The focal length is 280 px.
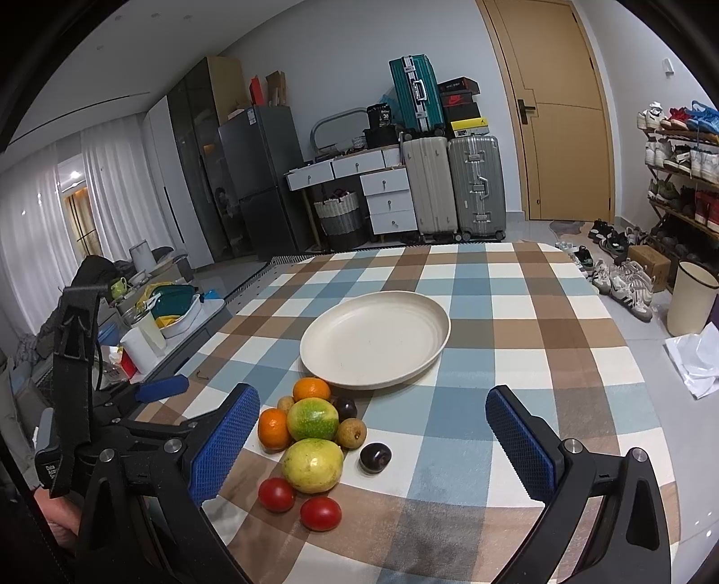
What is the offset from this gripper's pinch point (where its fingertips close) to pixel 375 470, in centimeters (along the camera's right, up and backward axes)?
(0.2, -10.6, -8.8)

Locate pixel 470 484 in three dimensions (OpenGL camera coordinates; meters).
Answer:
(0.085, -0.150, -0.193)

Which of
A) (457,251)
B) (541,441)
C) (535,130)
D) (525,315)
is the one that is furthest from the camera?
(535,130)

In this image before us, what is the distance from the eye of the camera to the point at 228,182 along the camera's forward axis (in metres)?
2.770

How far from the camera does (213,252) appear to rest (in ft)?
11.447

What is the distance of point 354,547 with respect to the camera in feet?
0.529

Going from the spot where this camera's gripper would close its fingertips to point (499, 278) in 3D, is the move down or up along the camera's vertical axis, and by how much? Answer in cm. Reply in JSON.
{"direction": "up", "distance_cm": 9.7}

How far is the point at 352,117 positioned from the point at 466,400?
295.6 cm

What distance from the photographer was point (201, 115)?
227.8 cm

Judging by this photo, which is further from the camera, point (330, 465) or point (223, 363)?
point (223, 363)

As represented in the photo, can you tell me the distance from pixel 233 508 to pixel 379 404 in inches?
7.95

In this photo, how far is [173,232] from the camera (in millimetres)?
3158

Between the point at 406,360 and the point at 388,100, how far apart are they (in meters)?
2.570

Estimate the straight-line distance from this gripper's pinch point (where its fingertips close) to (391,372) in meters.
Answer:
0.209

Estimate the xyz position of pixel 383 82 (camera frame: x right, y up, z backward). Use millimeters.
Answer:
(119, 2325, -2092)

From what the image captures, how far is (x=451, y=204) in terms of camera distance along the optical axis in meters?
2.126

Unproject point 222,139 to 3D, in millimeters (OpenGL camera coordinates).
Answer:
(-1685, 1919, -2317)

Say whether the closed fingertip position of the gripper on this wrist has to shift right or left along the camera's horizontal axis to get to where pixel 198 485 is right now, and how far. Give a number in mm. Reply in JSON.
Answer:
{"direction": "left", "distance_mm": 52}

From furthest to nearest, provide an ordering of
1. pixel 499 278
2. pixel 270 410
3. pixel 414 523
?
pixel 499 278 > pixel 270 410 > pixel 414 523

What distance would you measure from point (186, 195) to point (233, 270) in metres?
1.447

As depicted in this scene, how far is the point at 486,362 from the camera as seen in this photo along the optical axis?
1.026 feet

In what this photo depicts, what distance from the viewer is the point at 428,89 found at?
1.684 metres

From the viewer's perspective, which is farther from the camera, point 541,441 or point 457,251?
point 457,251

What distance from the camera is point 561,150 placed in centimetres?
208.4

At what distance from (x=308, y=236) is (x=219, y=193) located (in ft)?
4.687

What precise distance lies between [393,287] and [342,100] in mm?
2845

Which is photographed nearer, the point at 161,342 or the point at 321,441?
the point at 321,441
